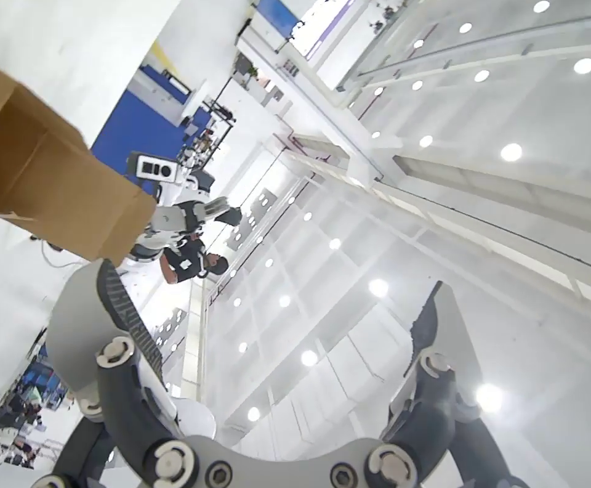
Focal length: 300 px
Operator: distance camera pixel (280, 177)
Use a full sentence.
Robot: Relative to the camera, pixel (280, 177) sits at a depth of 835.4 cm.
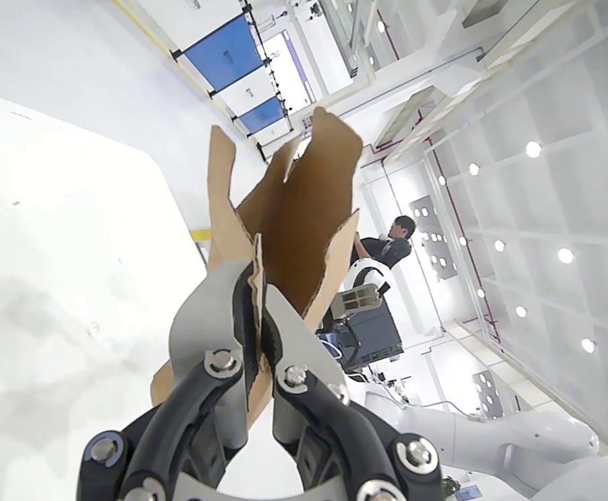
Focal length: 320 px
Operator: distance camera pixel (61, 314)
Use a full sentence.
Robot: Relative to the camera, pixel (61, 314) sits at a depth of 31.7 cm.
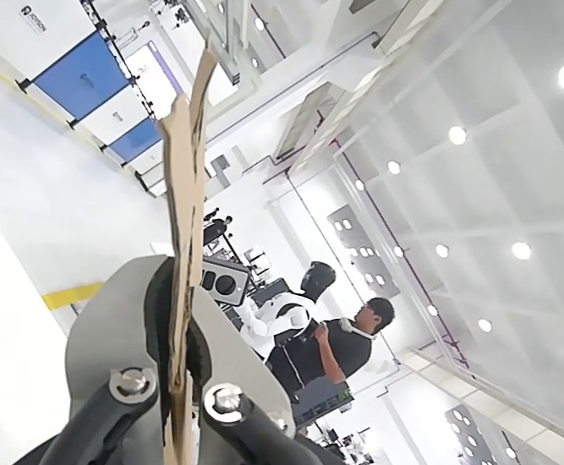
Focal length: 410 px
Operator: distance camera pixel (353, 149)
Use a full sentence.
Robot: Relative to the camera, pixel (353, 149) sits at a depth of 822.2 cm.
